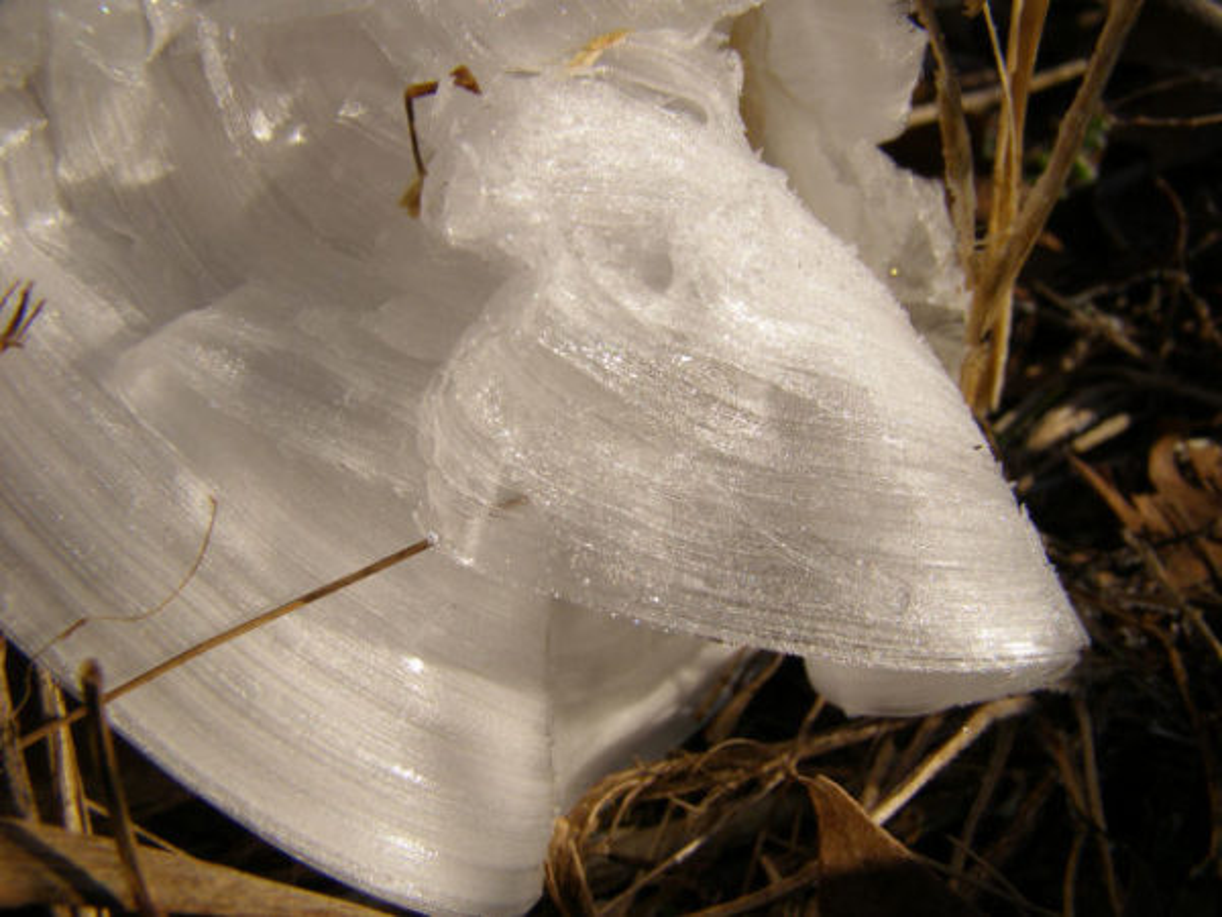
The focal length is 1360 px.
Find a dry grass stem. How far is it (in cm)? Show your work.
Pixel: (948, 754)
Edges: (872, 820), (1029, 697)
Size in the image = √((1029 − 872)² + (820 − 697)²) = 199 px
True size ≈ 1.8 cm
Distance from the camera = focal length × true size / size in the image = 1360 × 1.8 / 199 = 12.3 cm
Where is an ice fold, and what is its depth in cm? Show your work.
Pixel: (713, 404)
Edges: (451, 123), (988, 691)
Size in the image = √((988 − 451)² + (691 − 123)²) = 782 px
True size ≈ 6.0 cm
Distance from the camera = focal length × true size / size in the image = 1360 × 6.0 / 782 = 10.4 cm
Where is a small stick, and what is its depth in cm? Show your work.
Pixel: (233, 636)
Edges: (21, 742), (428, 543)
Size in the image = √((428 − 21)² + (742 − 543)²) = 453 px
True size ≈ 3.6 cm
Distance from the camera = focal length × true size / size in the image = 1360 × 3.6 / 453 = 10.8 cm
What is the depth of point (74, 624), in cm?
10.6
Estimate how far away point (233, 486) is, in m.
0.11
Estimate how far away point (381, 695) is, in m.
0.11
